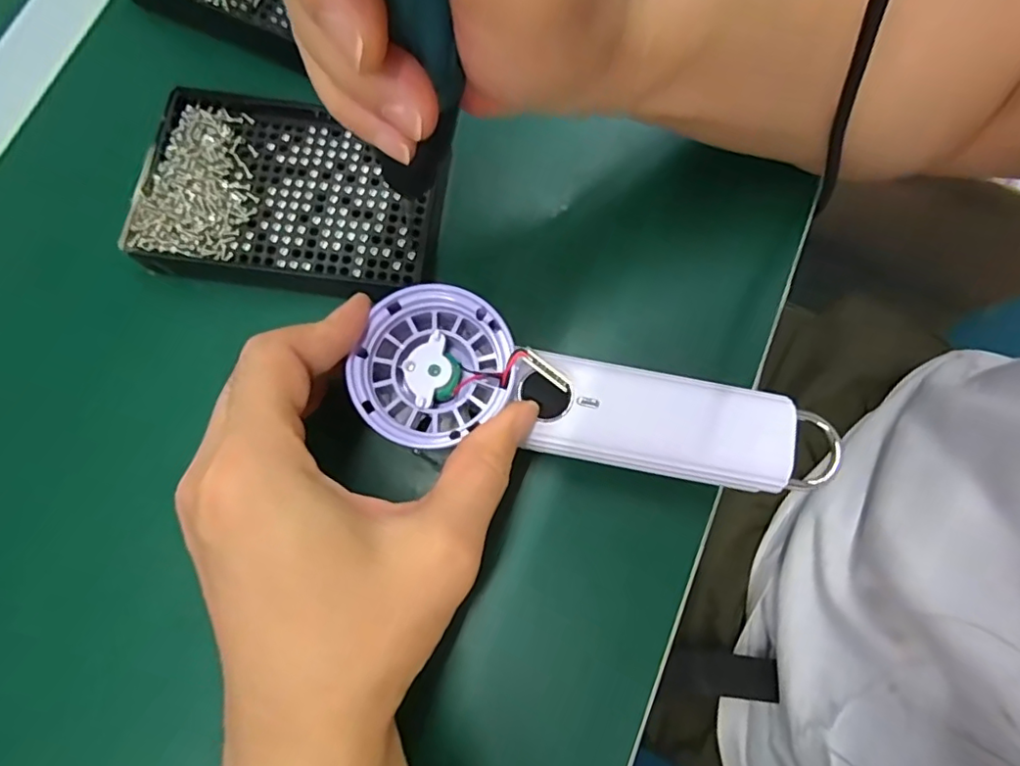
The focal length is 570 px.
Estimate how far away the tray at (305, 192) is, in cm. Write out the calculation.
Opposite edges: (140, 176), (441, 217)
Real size ≈ 14.6 cm
Size in pixels = √((441 − 140)² + (217 − 176)²) = 304 px
Depth = focal length × real size ÷ size in pixels = 570 × 14.6 ÷ 304 = 27.4 cm
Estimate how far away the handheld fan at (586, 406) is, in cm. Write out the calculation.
Opposite edges: (362, 337), (816, 487)
Real size ≈ 18.5 cm
Size in pixels = √((816 − 362)² + (487 − 337)²) = 478 px
Depth = focal length × real size ÷ size in pixels = 570 × 18.5 ÷ 478 = 22.1 cm
